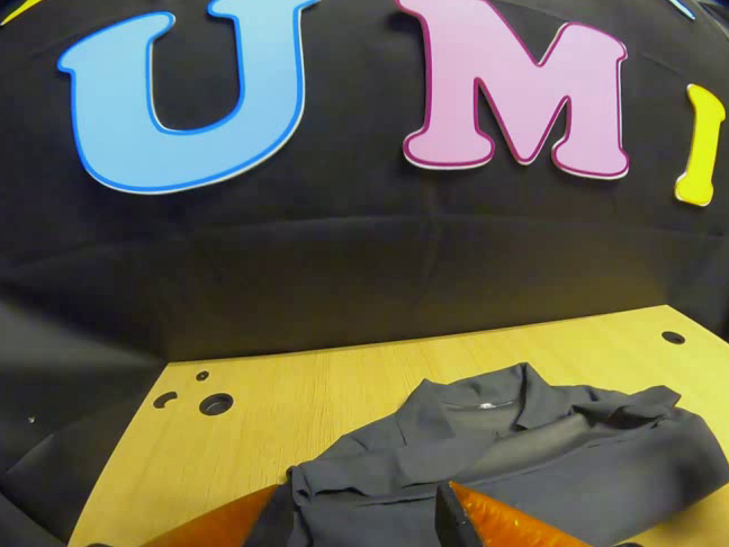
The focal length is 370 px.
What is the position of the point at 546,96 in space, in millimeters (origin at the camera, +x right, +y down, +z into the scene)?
(236, -282, 386)

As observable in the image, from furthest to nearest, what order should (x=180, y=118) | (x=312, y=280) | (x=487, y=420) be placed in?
(x=312, y=280) > (x=487, y=420) > (x=180, y=118)

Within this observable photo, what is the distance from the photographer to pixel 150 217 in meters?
0.40

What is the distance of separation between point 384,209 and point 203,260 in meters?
0.25

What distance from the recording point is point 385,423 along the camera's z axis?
1.345 feet

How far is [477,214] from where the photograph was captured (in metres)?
0.46

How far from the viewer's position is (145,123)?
33.0 centimetres

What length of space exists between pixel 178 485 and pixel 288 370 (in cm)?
27.3

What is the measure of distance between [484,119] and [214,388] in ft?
1.91

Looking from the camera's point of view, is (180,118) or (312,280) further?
(312,280)

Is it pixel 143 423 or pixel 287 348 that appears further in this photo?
pixel 287 348

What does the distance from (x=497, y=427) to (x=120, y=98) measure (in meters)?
0.65

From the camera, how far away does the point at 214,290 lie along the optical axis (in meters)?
0.48

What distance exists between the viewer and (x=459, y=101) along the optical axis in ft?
1.26

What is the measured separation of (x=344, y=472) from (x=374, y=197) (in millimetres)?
361

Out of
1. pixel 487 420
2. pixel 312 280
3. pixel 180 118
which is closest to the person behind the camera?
pixel 180 118

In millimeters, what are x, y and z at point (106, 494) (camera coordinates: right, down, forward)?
(-323, 287, 274)

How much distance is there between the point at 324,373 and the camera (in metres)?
0.53

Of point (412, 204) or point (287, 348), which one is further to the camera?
point (287, 348)

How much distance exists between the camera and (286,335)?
54.7 centimetres

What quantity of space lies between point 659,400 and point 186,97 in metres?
0.74

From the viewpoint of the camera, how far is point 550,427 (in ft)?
1.14

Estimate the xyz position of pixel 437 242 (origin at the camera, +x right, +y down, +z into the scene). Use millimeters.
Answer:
(97, -49, 481)
